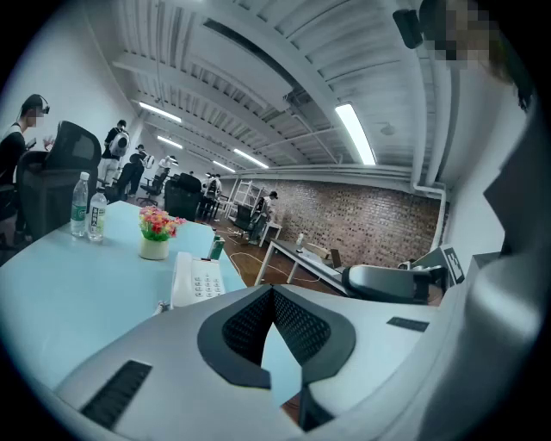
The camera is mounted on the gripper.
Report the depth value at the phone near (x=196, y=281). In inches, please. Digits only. 13.0
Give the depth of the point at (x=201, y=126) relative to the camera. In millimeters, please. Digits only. 3392
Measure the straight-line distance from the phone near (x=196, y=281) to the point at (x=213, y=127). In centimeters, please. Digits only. 501.3
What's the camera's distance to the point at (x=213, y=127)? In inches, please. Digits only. 142.4
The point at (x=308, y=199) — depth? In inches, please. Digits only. 150.7
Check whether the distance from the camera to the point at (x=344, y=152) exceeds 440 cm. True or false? false
